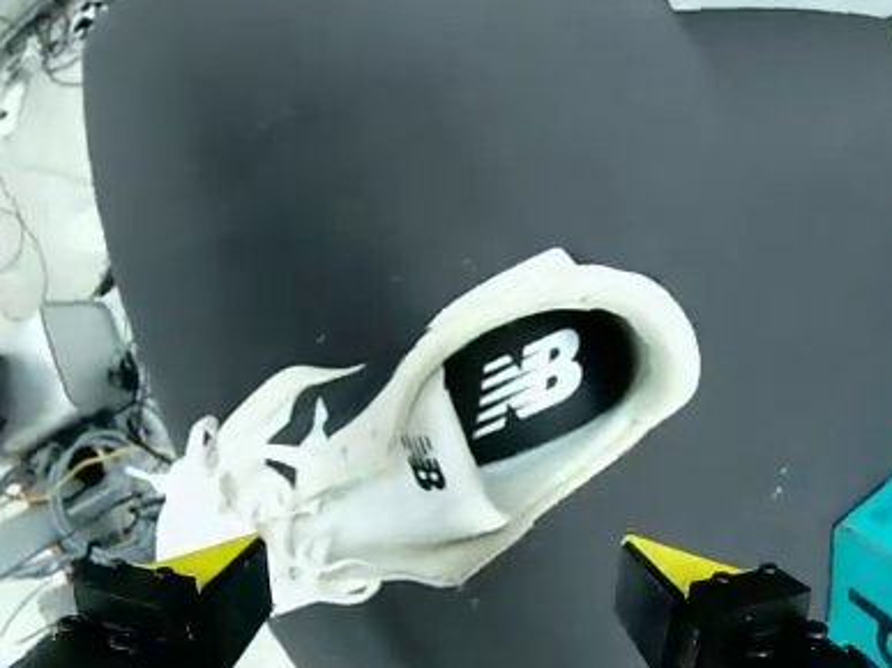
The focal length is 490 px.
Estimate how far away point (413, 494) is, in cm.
16.3
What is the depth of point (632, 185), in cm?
24.5
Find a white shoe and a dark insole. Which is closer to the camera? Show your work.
White shoe: pixel (374, 475), depth ~ 16.7 cm
Dark insole: pixel (547, 372), depth ~ 21.6 cm
Compare the depths: 16.7 < 21.6
Closer to the camera: white shoe
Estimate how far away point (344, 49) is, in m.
0.23
